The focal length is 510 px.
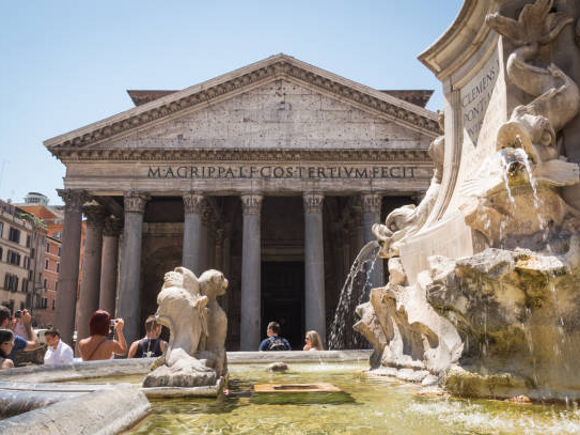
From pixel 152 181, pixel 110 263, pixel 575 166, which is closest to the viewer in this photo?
pixel 575 166

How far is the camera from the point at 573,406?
284cm

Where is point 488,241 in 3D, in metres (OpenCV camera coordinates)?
(1.35, 0.16, 3.49)

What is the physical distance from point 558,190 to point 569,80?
0.80 m

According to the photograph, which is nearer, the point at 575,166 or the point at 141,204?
the point at 575,166

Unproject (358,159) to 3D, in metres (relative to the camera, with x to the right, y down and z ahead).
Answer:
(2.76, -2.34, 20.71)

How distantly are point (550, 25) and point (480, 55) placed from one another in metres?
0.75

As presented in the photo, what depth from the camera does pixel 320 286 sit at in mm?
19244

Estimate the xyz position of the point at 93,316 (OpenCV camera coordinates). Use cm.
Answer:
(-184, 93, 477)

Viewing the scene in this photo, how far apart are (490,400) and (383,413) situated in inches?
28.5

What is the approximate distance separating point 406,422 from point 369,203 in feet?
60.1

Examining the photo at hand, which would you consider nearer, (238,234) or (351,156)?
(351,156)

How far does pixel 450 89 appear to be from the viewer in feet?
16.4

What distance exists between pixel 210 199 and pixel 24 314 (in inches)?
666

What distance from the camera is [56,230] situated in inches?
2273

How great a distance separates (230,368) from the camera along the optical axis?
6163 mm

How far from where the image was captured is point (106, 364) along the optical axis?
4648mm

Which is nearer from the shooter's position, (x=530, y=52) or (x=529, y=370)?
(x=529, y=370)

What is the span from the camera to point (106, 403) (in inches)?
84.7

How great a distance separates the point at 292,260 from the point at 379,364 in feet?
73.8

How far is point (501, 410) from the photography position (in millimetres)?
2757

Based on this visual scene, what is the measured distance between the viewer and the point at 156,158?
810 inches

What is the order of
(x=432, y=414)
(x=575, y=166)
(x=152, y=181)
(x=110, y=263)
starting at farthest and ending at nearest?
(x=110, y=263), (x=152, y=181), (x=575, y=166), (x=432, y=414)
